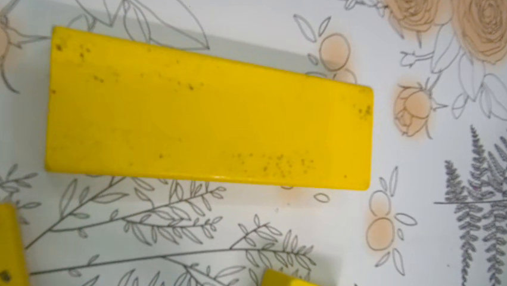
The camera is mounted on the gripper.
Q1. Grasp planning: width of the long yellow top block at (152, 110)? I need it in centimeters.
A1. 3 centimetres

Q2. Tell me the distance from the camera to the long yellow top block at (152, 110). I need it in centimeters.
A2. 9 centimetres

